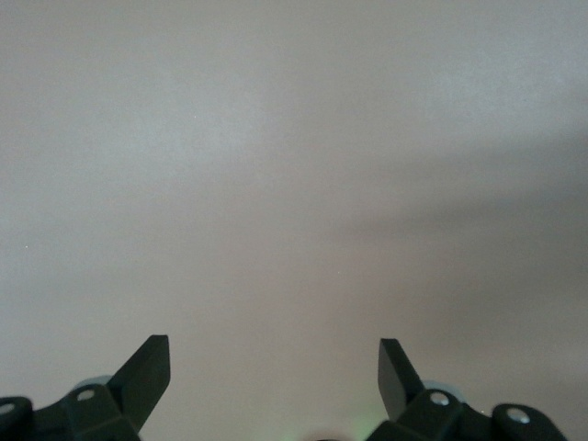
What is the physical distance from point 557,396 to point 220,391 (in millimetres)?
613

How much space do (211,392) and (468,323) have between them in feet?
1.584

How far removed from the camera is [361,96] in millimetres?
546

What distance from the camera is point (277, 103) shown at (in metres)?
0.554

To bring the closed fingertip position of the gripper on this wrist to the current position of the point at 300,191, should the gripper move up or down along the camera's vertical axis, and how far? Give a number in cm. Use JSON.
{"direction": "up", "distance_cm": 11.6}

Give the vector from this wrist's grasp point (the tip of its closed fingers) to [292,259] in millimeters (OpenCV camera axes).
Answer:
(3, -3, 441)

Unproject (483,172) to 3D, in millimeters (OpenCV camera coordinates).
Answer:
(297, -83, 562)

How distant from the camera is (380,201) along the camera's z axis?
579 mm

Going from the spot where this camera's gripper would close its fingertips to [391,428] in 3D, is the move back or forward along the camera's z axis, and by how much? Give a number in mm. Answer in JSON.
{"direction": "back", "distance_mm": 79}

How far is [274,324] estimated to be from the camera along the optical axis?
0.632 metres

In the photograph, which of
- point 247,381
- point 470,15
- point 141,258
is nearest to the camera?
point 470,15

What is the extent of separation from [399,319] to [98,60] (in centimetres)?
64.8

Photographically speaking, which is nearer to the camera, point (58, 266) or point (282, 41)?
point (282, 41)

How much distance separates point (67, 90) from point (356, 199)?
495mm

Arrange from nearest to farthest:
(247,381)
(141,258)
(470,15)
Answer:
1. (470,15)
2. (141,258)
3. (247,381)

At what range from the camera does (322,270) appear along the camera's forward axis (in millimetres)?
608

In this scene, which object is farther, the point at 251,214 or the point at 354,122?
the point at 251,214

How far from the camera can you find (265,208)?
0.589 metres

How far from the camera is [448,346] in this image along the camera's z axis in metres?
0.626

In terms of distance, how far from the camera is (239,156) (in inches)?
22.58

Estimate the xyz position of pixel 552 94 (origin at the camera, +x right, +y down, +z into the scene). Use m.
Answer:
(0.386, -0.197, 0.533)

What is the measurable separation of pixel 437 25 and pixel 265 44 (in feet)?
0.840

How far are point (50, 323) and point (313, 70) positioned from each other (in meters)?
0.647

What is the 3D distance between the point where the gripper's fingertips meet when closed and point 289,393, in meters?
0.556

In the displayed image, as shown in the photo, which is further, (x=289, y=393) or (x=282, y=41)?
(x=289, y=393)

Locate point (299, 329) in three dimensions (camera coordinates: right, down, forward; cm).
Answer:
(0.4, 18.6, 63.2)

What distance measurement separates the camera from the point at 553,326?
23.96 inches
